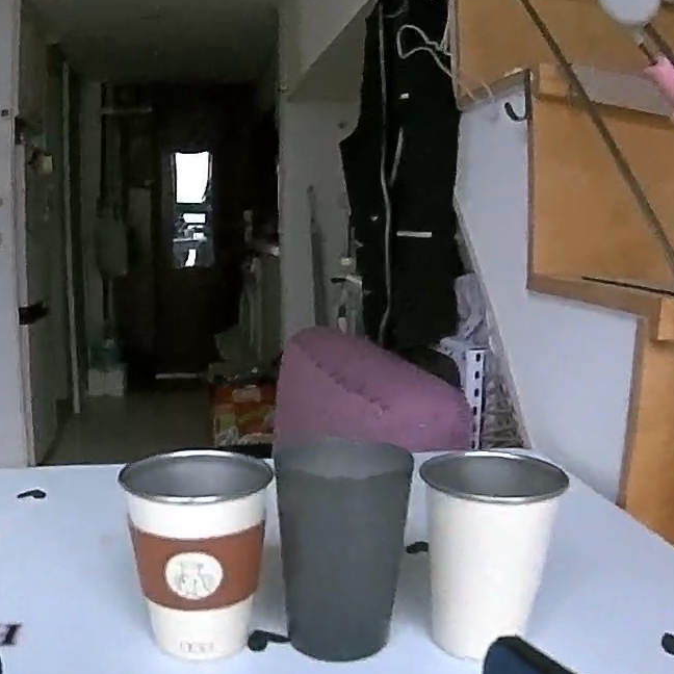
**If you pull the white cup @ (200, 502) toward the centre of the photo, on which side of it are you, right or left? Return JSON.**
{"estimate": "right"}

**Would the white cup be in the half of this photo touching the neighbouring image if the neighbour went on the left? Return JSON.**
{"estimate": "yes"}

